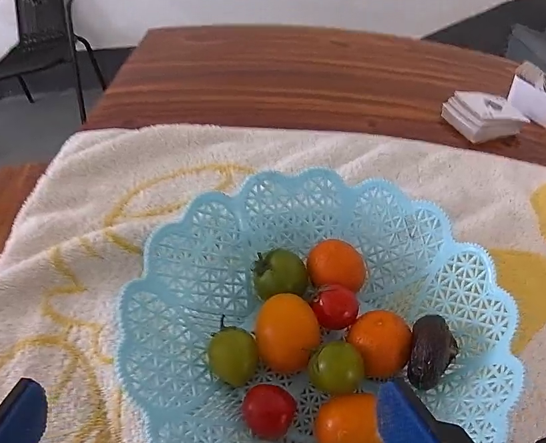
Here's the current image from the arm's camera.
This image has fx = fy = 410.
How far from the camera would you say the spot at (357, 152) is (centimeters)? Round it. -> Depth: 37 cm.
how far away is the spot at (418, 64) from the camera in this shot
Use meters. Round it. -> Approximately 0.58 m.
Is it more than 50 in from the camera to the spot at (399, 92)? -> No.
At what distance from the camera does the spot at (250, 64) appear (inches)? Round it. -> 21 in or so.
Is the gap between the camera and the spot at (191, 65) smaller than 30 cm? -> No.
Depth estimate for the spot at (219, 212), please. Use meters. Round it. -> The camera is 0.25 m from the spot at (219, 212).
